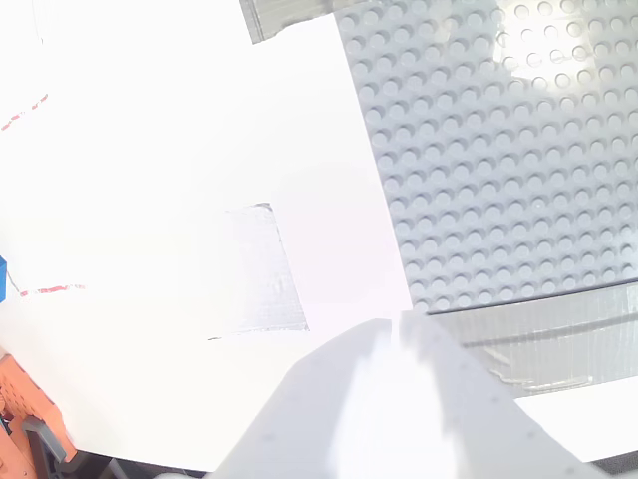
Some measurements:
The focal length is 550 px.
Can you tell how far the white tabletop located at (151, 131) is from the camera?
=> ~20.2 centimetres
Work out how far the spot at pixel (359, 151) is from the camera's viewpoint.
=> ~18.6 centimetres
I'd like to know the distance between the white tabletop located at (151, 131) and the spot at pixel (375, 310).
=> ~11.3 centimetres
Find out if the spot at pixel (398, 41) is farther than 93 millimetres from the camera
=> yep
